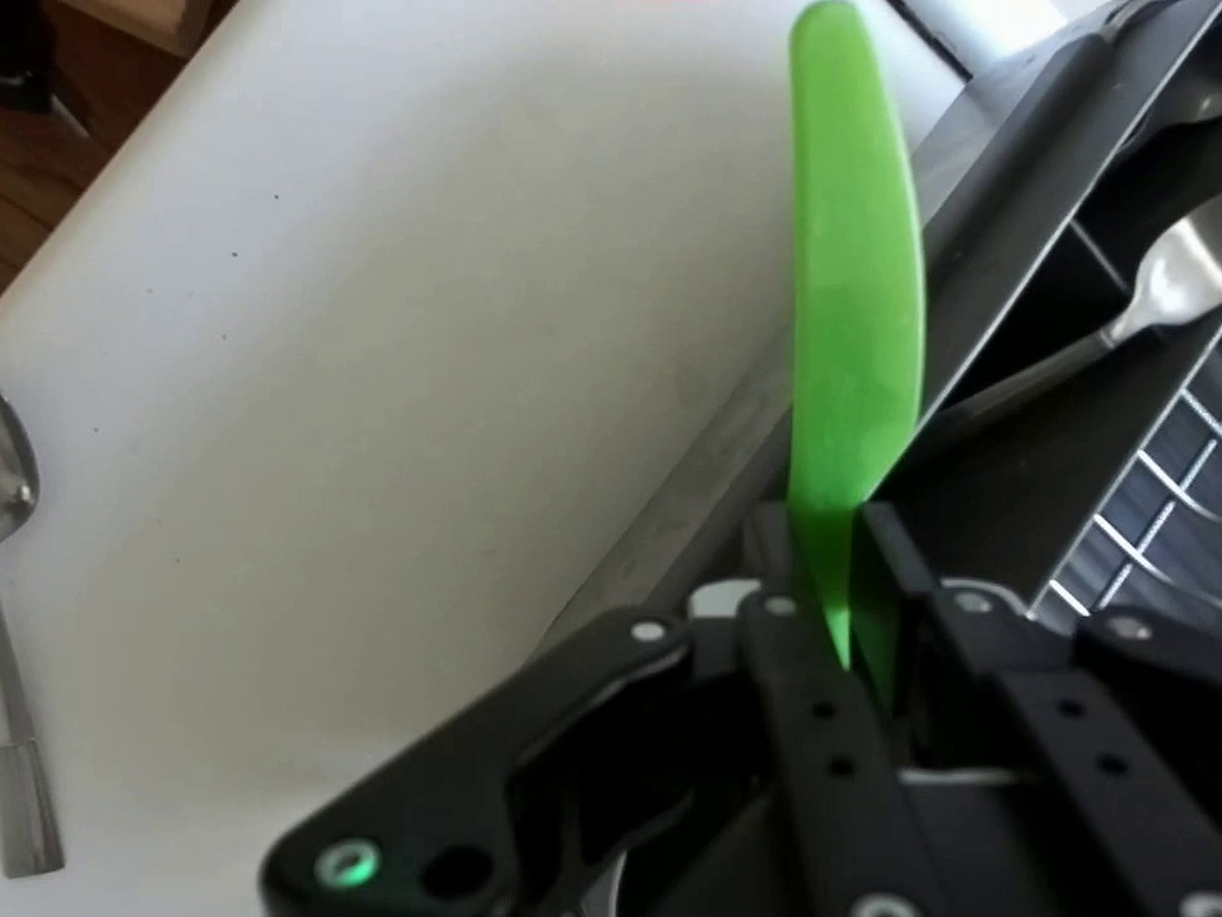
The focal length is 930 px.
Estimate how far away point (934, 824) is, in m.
0.089
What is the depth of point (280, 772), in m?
0.316
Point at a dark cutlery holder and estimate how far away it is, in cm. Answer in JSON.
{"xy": [1018, 476], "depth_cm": 24.1}
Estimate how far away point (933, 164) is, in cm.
28.6
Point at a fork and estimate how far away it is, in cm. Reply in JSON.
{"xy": [1190, 275], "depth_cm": 22.3}
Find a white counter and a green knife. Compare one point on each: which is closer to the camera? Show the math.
White counter: at (407, 317), depth ≈ 31.7 cm
Green knife: at (854, 255), depth ≈ 15.3 cm
Compare the depths: 15.3 < 31.7
Closer: green knife
